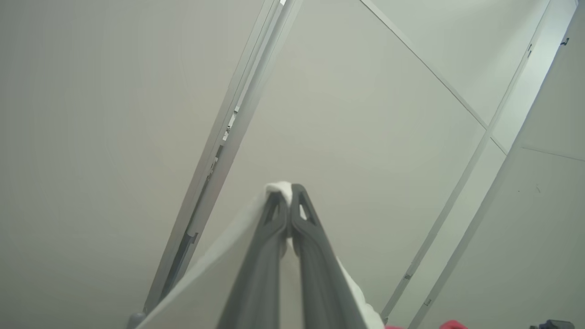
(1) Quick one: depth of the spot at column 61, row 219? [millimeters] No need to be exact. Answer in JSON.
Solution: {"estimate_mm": 439}
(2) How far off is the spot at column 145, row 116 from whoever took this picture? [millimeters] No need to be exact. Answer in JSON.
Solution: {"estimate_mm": 451}
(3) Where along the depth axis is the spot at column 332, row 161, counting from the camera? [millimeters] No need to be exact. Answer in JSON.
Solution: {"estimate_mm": 673}
